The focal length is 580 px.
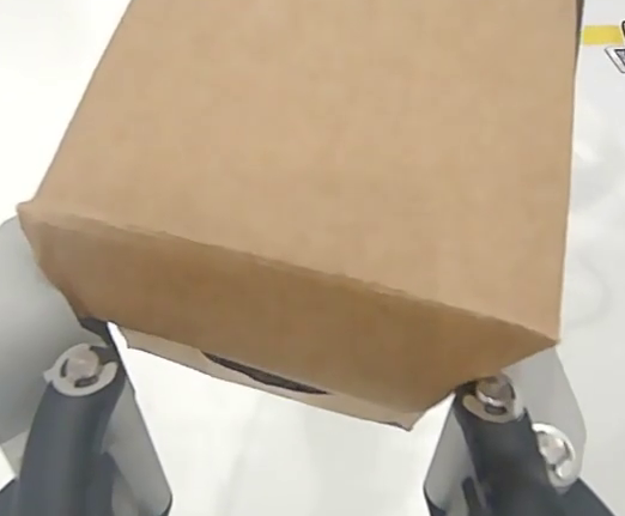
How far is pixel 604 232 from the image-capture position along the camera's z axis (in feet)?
1.402

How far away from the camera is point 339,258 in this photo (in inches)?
3.34

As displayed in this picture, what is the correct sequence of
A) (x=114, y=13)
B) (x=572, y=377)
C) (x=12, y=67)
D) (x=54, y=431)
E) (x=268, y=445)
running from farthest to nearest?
(x=114, y=13) > (x=12, y=67) > (x=572, y=377) > (x=268, y=445) > (x=54, y=431)

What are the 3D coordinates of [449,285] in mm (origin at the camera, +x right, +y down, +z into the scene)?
(20, 4, 84)

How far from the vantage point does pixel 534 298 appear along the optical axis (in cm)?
8.4

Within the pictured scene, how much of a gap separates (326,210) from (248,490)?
250mm

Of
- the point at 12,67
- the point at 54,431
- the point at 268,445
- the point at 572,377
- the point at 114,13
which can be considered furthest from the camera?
the point at 114,13

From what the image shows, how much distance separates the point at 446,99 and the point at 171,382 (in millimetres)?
279

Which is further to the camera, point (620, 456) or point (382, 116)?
point (620, 456)

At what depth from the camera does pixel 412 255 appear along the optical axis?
0.086m

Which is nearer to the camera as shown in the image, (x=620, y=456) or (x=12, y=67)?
(x=620, y=456)

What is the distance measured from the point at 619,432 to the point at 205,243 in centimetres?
32.8

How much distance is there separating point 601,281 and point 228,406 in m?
0.267

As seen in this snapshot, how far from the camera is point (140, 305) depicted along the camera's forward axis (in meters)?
0.100

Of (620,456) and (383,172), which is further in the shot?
(620,456)

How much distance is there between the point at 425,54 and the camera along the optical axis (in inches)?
3.97

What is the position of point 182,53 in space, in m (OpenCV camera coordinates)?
(-0.023, -0.036, 0.098)

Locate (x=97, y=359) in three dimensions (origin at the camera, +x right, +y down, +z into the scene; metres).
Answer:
(-0.036, 0.017, 0.094)

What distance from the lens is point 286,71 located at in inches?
3.85

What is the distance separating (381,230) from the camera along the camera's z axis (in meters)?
0.087

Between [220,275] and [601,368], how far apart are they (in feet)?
1.101

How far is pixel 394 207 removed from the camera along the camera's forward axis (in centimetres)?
8.9
